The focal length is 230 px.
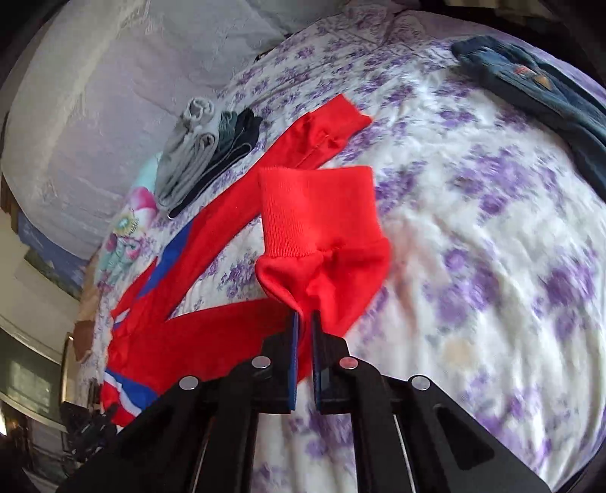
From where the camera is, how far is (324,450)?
111 millimetres

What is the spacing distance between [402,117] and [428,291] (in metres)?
0.203

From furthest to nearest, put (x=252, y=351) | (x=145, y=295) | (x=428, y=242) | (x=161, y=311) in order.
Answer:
(x=145, y=295) > (x=161, y=311) > (x=252, y=351) > (x=428, y=242)

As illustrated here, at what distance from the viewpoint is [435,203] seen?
0.146 m

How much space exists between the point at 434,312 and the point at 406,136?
17.4cm

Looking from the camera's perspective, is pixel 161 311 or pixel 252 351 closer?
pixel 252 351

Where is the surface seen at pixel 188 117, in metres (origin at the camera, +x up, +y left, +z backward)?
(0.303, 0.248, -0.387)

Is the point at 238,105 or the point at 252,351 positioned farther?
the point at 238,105

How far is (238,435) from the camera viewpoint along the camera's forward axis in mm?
46

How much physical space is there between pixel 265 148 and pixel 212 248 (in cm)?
21.5

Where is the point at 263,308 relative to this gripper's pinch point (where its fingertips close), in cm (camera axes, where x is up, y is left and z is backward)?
(-0.5, 3.5, -5.9)

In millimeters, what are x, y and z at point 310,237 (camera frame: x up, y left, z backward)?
(12, -4, -133)

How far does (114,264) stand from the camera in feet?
1.900

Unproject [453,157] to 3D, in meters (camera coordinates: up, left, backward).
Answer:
(0.084, -0.123, -0.152)

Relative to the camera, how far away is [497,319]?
89 mm

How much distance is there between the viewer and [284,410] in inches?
2.50

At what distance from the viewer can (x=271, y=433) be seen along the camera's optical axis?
0.132 metres

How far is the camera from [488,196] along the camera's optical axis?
0.393ft

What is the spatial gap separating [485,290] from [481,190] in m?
0.074

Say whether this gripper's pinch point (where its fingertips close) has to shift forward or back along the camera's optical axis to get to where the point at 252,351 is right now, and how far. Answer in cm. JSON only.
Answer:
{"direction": "forward", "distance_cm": 4.3}

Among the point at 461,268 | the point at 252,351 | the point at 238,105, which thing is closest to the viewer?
the point at 461,268

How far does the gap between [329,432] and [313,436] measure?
0.50 inches

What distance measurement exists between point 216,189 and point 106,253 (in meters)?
0.504

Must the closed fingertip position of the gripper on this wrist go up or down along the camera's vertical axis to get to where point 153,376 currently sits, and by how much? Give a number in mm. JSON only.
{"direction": "down", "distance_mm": 119}

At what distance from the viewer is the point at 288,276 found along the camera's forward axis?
4.92 inches

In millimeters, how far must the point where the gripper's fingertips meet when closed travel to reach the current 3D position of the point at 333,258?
41
